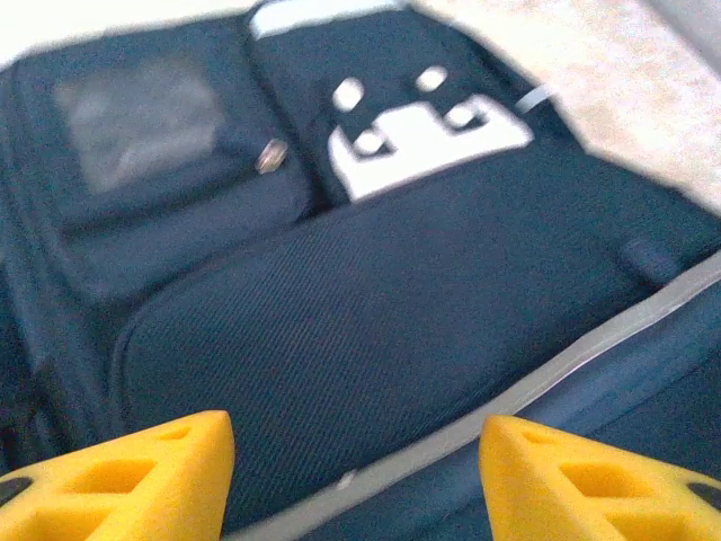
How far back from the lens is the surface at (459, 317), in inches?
Maybe 7.0 inches.
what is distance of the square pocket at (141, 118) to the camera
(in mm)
Roughly 234 millimeters.
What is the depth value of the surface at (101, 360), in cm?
It's about 17.6 centimeters away.
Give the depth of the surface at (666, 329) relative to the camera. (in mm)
That's 155 millimeters.
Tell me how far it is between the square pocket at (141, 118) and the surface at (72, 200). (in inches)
The distance is about 2.3 inches.
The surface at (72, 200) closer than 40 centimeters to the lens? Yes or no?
yes
